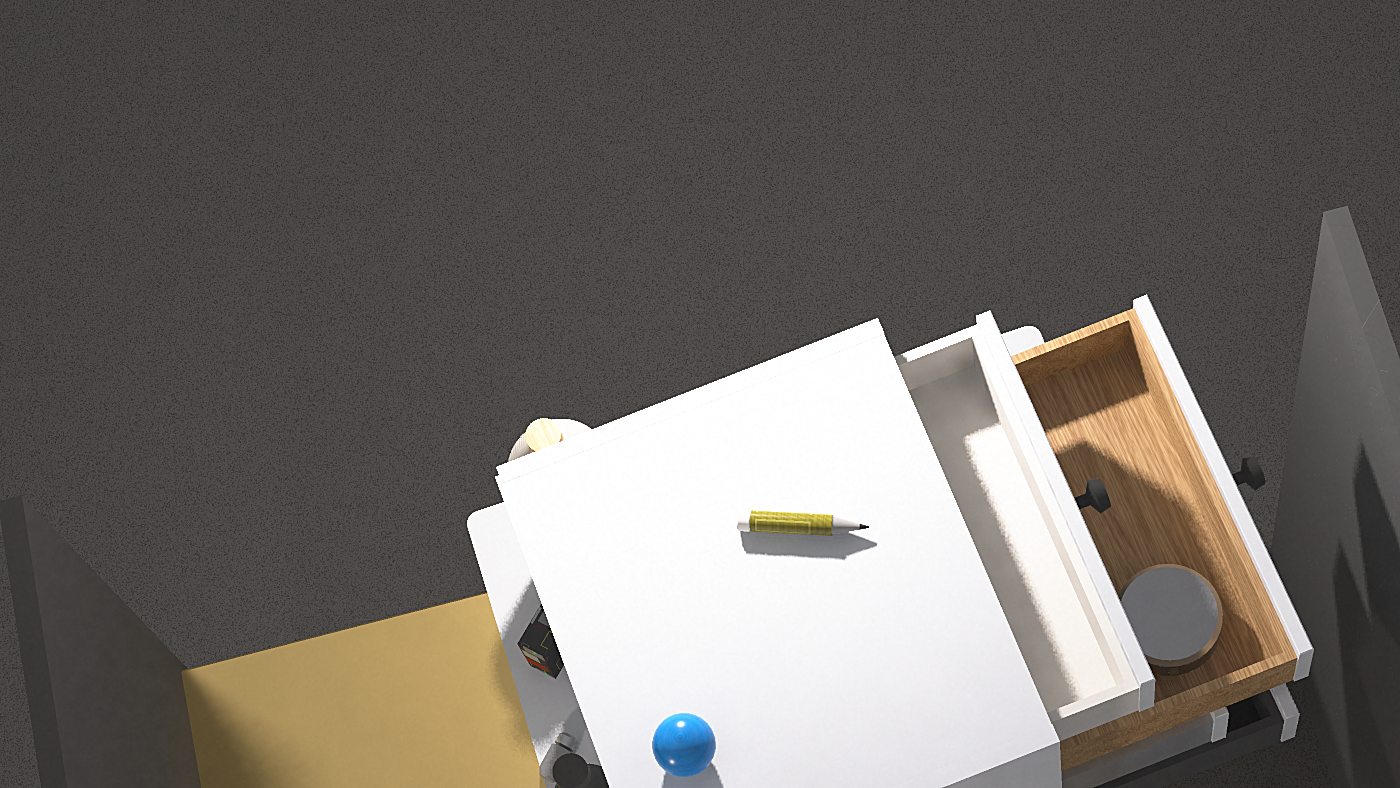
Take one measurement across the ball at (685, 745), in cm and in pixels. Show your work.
Actual span ≈ 4.6 cm
Endpoints: (652, 745), (715, 745)
Span in pixels = 715 − 652 = 63 px
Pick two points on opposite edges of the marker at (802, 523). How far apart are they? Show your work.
Actual span ≈ 9.9 cm
Endpoints: (737, 520), (868, 527)
Span in pixels = √((868 − 737)² + (527 − 520)²) = 131 px
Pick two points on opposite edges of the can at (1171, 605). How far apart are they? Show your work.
Actual span ≈ 8.8 cm
Endpoints: (1154, 565), (1199, 666)
Span in pixels = √((1199 − 1154)² + (666 − 565)²) = 111 px
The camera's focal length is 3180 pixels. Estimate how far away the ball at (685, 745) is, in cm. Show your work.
Depth = focal length × actual span / span in pixels = 3180 × 4.6 / 63 = 232.2 cm
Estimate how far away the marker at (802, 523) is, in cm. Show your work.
Depth = focal length × actual span / span in pixels = 3180 × 9.9 / 131 = 240.3 cm
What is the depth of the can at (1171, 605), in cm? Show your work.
Depth = focal length × actual span / span in pixels = 3180 × 8.8 / 111 = 252.1 cm
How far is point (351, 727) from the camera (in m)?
2.90
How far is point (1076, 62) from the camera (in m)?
3.73
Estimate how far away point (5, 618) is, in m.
3.64
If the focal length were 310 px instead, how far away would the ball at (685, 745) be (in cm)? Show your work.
Depth = focal length × actual span / span in pixels = 310 × 4.6 / 63 = 22.6 cm
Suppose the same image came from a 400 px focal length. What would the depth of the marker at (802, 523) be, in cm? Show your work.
Depth = focal length × actual span / span in pixels = 400 × 9.9 / 131 = 30.2 cm
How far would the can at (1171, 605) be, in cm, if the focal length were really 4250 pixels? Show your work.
Depth = focal length × actual span / span in pixels = 4250 × 8.8 / 111 = 336.9 cm
